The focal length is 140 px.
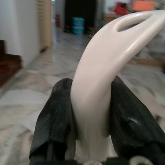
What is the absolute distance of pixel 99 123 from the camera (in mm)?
68

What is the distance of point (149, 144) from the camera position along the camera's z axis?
8.7cm

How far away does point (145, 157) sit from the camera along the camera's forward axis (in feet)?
0.29

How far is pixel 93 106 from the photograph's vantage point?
2.45 inches

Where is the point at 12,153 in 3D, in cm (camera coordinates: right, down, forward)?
(-43.7, 44.0, 83.5)

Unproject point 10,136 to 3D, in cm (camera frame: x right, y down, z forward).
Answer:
(-49.3, 36.8, 92.1)

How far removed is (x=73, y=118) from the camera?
0.07 m

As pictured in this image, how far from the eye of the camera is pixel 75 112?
66mm

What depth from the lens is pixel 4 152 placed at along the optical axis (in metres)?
0.83

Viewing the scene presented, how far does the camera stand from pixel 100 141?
7.5cm

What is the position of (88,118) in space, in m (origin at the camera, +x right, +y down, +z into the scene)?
(0.003, 0.017, 0.065)

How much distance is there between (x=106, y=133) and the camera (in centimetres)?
7.3
